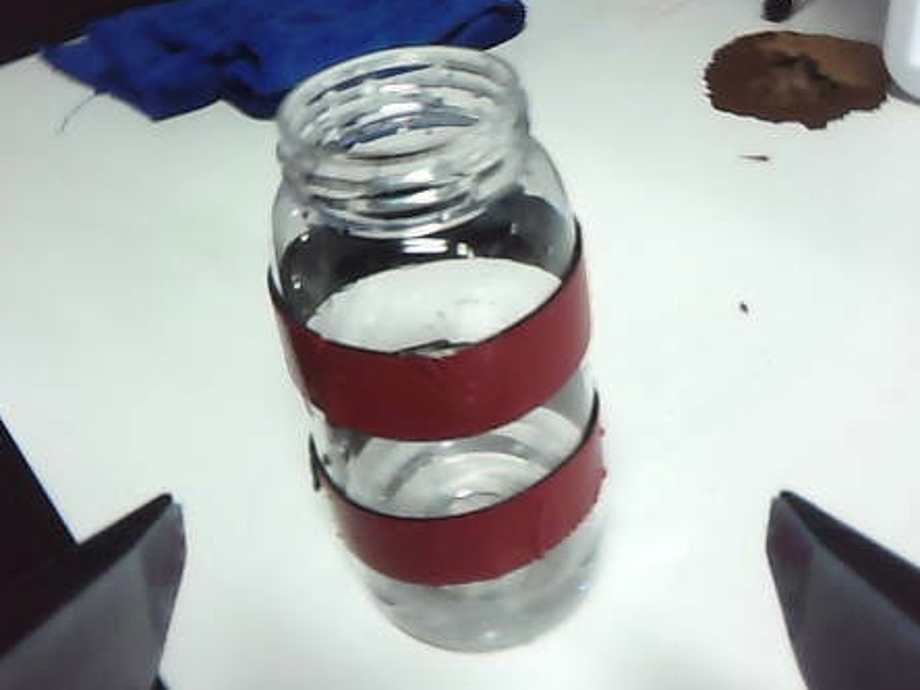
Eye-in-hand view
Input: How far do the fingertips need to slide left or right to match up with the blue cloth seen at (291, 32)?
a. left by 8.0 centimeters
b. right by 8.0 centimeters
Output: a.
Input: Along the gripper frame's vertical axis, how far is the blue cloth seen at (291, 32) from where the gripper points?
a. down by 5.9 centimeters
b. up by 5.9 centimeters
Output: a.
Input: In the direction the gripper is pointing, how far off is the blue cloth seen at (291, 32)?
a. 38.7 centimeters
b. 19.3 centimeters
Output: a.
